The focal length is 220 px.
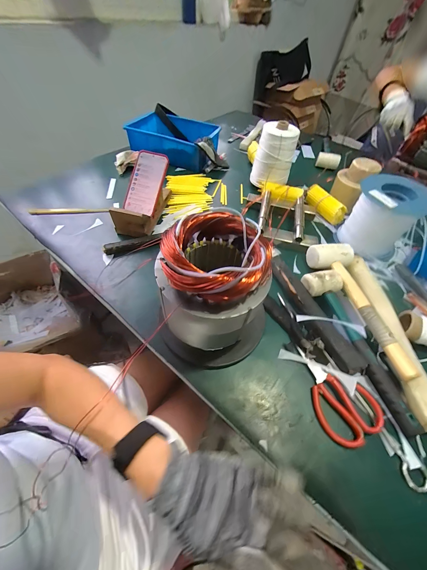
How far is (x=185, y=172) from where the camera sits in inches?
28.73

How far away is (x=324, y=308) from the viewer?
0.450 meters

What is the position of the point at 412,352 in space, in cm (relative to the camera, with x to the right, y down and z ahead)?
(33.2, 11.3, 36.8)

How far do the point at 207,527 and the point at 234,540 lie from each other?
0.081 ft

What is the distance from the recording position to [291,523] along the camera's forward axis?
0.208m

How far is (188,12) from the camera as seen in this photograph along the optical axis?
3.795ft

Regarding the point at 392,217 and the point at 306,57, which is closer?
the point at 392,217

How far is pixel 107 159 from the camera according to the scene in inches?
28.51

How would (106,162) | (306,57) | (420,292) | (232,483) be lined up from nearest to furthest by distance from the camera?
1. (232,483)
2. (420,292)
3. (106,162)
4. (306,57)

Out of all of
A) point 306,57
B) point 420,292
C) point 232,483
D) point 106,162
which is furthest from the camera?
point 306,57

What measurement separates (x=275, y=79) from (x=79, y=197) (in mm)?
1732

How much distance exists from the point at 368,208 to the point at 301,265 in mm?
206

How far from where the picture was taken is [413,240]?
1.812ft

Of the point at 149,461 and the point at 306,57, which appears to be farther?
the point at 306,57

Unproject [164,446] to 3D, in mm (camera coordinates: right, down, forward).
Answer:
(-57, 187, 255)

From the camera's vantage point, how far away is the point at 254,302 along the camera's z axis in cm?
27.3

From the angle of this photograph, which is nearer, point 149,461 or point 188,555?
point 149,461

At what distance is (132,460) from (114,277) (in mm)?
325

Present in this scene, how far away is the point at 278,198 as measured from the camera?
0.639 metres

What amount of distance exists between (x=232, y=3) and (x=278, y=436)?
6.693 ft

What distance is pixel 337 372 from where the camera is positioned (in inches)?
14.14

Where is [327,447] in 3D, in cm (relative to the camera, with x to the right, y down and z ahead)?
(16.2, 23.0, 31.3)

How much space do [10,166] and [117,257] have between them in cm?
127.6
